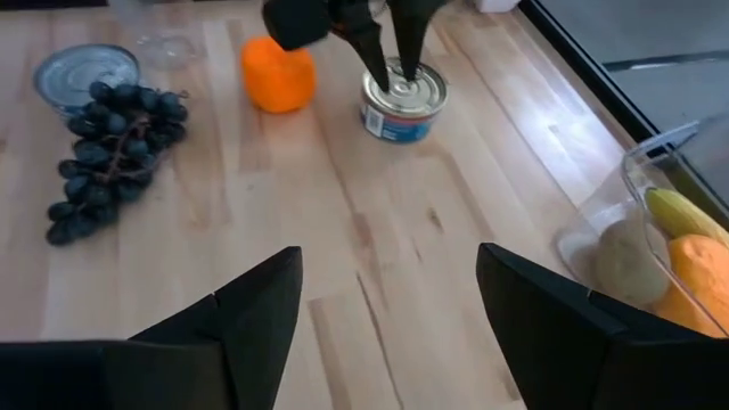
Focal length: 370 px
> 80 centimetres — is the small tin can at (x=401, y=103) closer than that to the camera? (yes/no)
yes
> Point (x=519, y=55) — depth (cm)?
48.8 centimetres
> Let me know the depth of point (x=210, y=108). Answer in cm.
37.5 centimetres
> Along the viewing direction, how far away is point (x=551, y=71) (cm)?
47.8 centimetres
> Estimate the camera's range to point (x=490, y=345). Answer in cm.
28.2 centimetres
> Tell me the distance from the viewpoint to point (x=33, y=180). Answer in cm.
30.8 centimetres
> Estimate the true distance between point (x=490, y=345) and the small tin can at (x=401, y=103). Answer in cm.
22.4 centimetres
